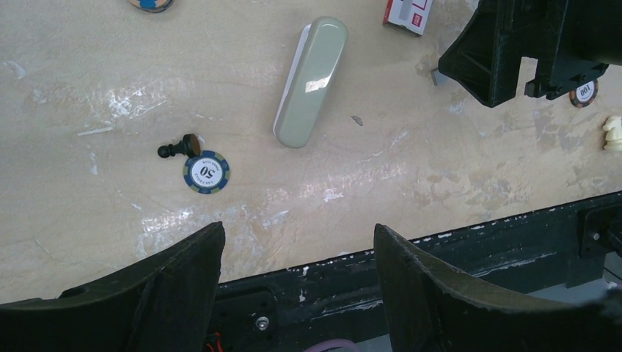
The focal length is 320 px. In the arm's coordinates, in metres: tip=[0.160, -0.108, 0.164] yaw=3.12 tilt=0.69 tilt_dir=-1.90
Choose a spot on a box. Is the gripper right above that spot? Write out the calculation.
Box: pixel (407, 22)
Where the gripper would land: (265, 172)
Error right in the image ≈ 0.129 m
Error up in the image ≈ 0.139 m
Image right, in the arm's axes = (cos(yaw), sin(yaw)) = (cos(3.12), sin(3.12)) = (-1.000, 0.022)
Image up, in the arm's axes = (-sin(yaw), cos(yaw)) = (-0.022, -1.000)
Move = error right × image right + error up × image up = 0.129 × (-1.000, 0.022) + 0.139 × (-0.022, -1.000) = (-0.132, -0.136) m
Goal = tip + move = (0.160, -0.108) + (-0.132, -0.136) = (0.028, -0.244) m
Length of the move = √((-0.132)² + (-0.136)²) = 0.190 m
Lined up (within 0.02 m)? 0.190 ≥ 0.02, so no
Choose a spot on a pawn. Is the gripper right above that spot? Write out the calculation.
Pawn: pixel (188, 147)
Where the gripper would land: (265, 172)
Error right in the image ≈ -0.064 m
Error up in the image ≈ 0.028 m
Image right, in the arm's axes = (cos(yaw), sin(yaw)) = (cos(3.12), sin(3.12)) = (-1.000, 0.022)
Image up, in the arm's axes = (-sin(yaw), cos(yaw)) = (-0.022, -1.000)
Move = error right × image right + error up × image up = -0.064 × (-1.000, 0.022) + 0.028 × (-0.022, -1.000) = (0.063, -0.029) m
Goal = tip + move = (0.160, -0.108) + (0.063, -0.029) = (0.223, -0.137) m
Length of the move = √(0.063² + (-0.029)²) = 0.069 m
Lined up (within 0.02 m)? 0.069 ≥ 0.02, so no
